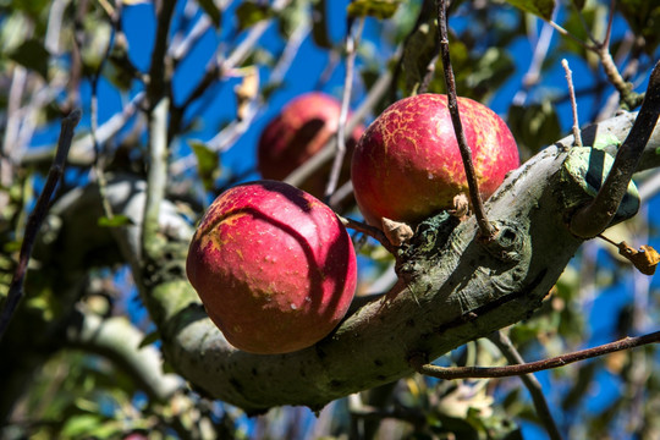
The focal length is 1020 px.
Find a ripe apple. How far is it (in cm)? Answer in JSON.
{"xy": [271, 267], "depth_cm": 45.2}
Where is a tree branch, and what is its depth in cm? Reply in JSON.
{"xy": [531, 366], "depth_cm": 40.1}
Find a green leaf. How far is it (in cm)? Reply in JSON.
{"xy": [205, 163], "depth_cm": 71.7}
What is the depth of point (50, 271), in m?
0.816
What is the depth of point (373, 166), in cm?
47.4
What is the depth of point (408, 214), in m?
0.474
